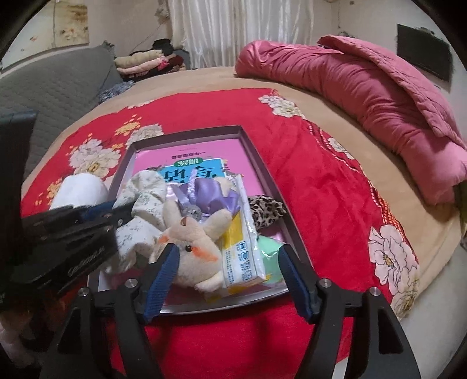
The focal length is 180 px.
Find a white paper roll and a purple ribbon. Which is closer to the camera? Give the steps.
White paper roll: pixel (83, 188), depth ~ 18.0 cm
Purple ribbon: pixel (203, 192), depth ~ 15.0 cm
Comparison: 15.0 < 18.0
Closer to the camera: purple ribbon
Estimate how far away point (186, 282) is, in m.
0.118
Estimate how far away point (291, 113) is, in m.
0.456
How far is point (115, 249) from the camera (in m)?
0.101
